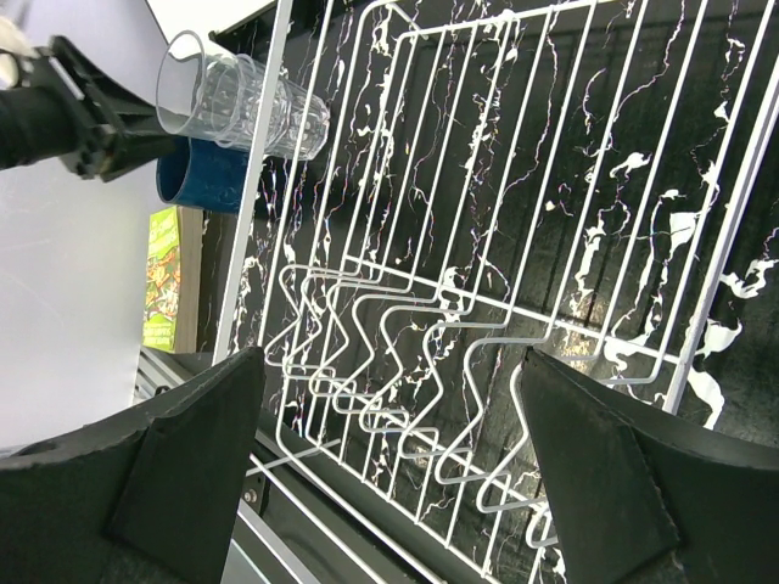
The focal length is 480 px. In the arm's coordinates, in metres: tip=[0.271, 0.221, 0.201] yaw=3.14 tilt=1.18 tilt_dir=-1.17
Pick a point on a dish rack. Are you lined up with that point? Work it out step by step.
Dish rack: pixel (334, 303)
Where the gripper would land if it went straight down: (606, 360)
Offset right in the image ~ -0.245 m
Offset up in the image ~ 0.057 m
Image right, in the arm's axes = (cos(yaw), sin(yaw)) = (cos(3.14), sin(3.14)) = (-1.000, 0.002)
Image up, in the arm's axes = (-sin(yaw), cos(yaw)) = (-0.002, -1.000)
Move = offset right * image right + offset up * image up = -0.245 * (-1.000, 0.002) + 0.057 * (-0.002, -1.000) = (0.245, -0.057) m
Target = tip + move = (0.271, 0.221) + (0.245, -0.057) = (0.516, 0.164) m
Length of the move = sqrt(0.245**2 + (-0.057)**2) = 0.252 m
Lined up (within 0.02 m)? 0.252 >= 0.02, so no
